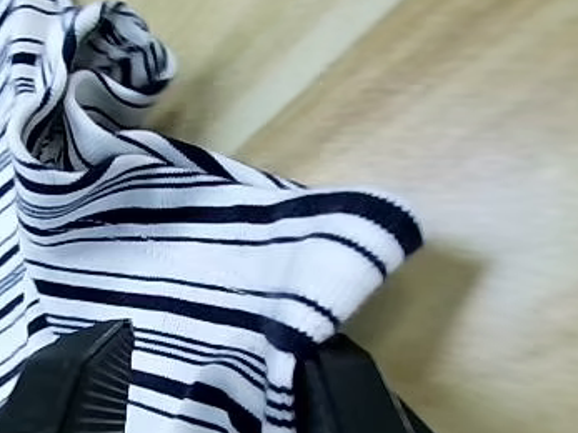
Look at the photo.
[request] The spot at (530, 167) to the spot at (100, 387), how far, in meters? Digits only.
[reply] 0.075
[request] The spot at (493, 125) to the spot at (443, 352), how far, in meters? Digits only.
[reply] 0.038
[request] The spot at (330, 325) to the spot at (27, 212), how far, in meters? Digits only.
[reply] 0.092
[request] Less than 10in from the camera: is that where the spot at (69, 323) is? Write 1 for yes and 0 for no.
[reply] 1
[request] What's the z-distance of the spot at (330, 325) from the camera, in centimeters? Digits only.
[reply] 7.9
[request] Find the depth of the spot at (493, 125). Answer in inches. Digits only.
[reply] 3.6
